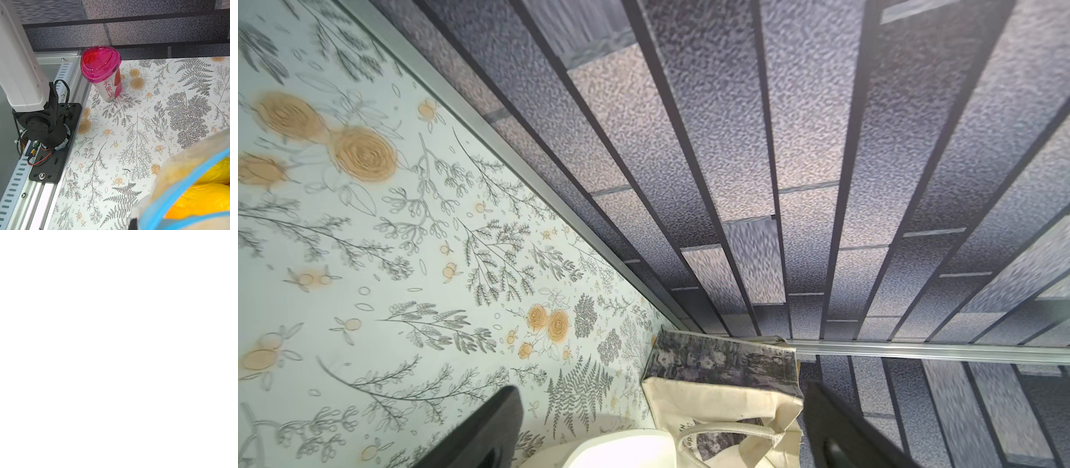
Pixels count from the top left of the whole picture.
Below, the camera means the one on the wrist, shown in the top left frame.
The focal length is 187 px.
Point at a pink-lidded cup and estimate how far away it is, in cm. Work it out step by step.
Location: (102, 72)
Opposite edges: (82, 74), (120, 73)
Size in pixels = sqrt((120 - 82)^2 + (74 - 73)^2) = 38 px
Actual size: about 8.7 cm
Depth = focal length * actual size / size in pixels = 187 * 8.7 / 38 = 42.8 cm
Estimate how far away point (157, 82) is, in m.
0.51
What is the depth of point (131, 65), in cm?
55.6
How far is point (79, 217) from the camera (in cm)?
36.3
